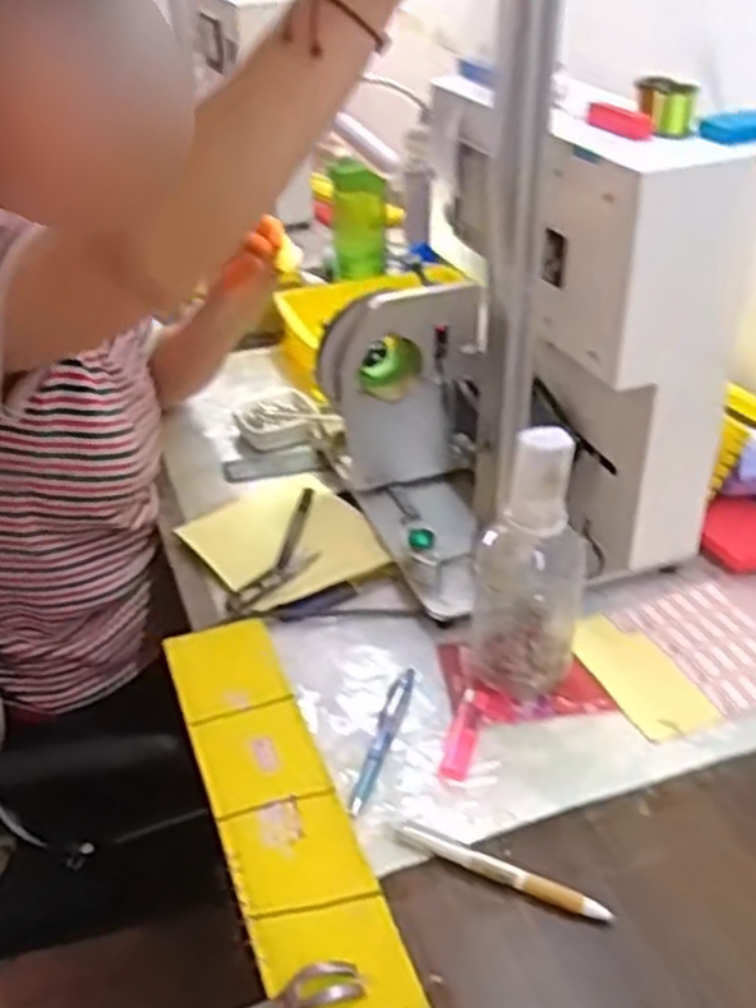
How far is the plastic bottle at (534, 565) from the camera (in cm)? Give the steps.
Edges: (541, 426), (518, 702)
Actual span: about 19.4 cm
Apparent span = sqrt((541 - 518)^2 + (702 - 426)^2) = 277 px
Focal length: about 980 px
Depth = focal length * actual span / apparent span = 980 * 19.4 / 277 = 68.6 cm
